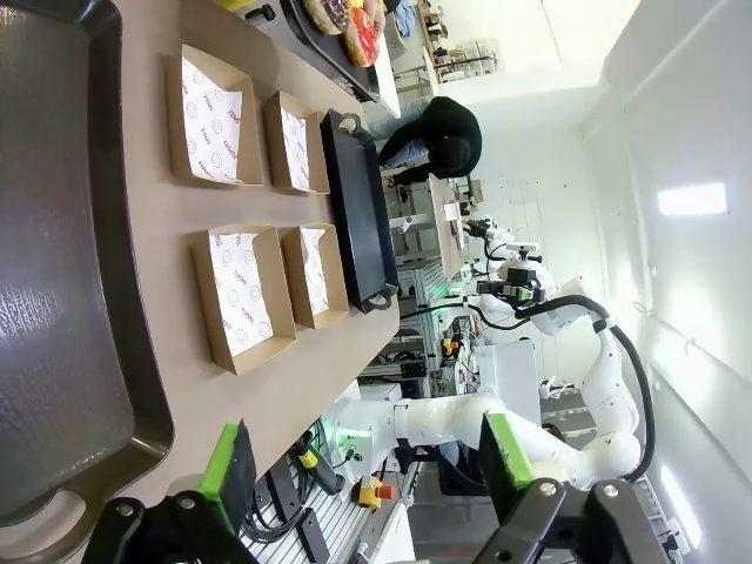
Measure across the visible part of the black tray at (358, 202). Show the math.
Physical size ≈ 41.0 cm
Edge pixels: (344, 115), (376, 308)
Apparent size = √((376 − 344)² + (308 − 115)²) = 196 px
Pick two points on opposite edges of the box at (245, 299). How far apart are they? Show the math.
Physical size ≈ 15.5 cm
Edge pixels: (231, 225), (258, 366)
Apparent size = √((258 − 231)² + (366 − 225)²) = 144 px
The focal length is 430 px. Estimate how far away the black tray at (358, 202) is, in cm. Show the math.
Distance = focal length × physical size ÷ apparent size = 430 × 41.0 ÷ 196 = 89.9 cm
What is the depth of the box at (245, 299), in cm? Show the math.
Distance = focal length × physical size ÷ apparent size = 430 × 15.5 ÷ 144 = 46.3 cm
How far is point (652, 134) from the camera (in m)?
2.743
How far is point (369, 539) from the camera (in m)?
1.013
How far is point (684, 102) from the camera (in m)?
2.161
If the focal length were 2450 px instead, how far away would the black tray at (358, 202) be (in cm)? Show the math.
Distance = focal length × physical size ÷ apparent size = 2450 × 41.0 ÷ 196 = 512.5 cm
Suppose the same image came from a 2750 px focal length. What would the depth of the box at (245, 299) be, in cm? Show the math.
Distance = focal length × physical size ÷ apparent size = 2750 × 15.5 ÷ 144 = 296.0 cm
